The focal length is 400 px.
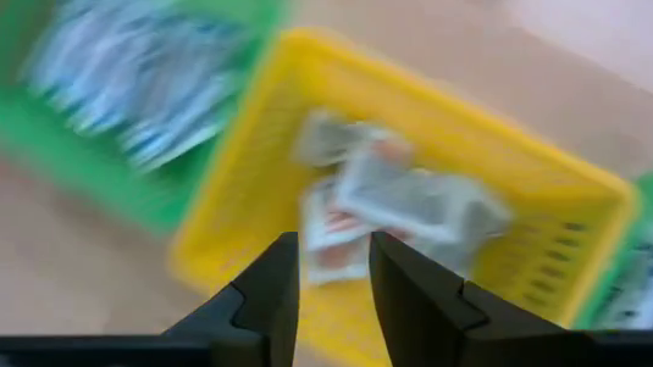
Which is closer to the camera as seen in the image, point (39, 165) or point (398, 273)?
point (398, 273)

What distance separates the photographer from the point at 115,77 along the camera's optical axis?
0.639 feet

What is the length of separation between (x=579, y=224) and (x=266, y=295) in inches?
5.81

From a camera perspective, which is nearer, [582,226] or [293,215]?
[582,226]

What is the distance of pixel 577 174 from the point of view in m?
0.154

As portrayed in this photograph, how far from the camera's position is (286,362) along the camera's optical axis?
7.7cm

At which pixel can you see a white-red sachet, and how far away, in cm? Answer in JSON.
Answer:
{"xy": [332, 243], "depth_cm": 19.8}

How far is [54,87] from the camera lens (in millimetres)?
195

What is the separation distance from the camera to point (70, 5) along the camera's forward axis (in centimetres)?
19.4

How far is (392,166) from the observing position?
0.198 metres

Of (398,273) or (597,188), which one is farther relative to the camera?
(597,188)

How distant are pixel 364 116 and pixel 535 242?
99 millimetres

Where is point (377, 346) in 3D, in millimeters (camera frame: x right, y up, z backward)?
(23, -73, -177)

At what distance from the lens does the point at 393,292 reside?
0.284 feet

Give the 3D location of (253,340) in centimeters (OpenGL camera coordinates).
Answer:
(-0.9, -2.0, -5.1)

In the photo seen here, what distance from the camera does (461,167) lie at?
0.202 meters

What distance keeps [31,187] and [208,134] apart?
0.121 m
